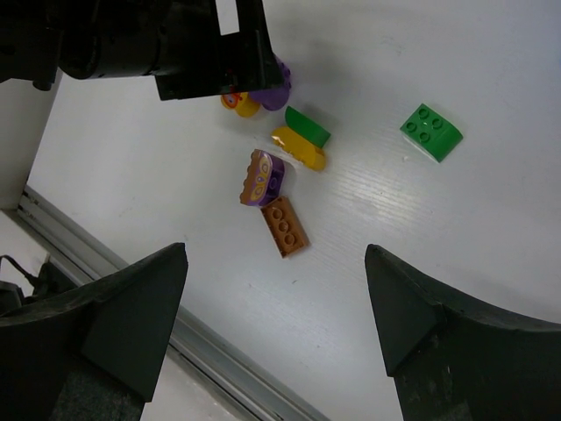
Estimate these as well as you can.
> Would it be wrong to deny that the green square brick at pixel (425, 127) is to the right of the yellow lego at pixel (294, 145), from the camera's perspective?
yes
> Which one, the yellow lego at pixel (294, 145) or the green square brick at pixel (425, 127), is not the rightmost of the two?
the yellow lego
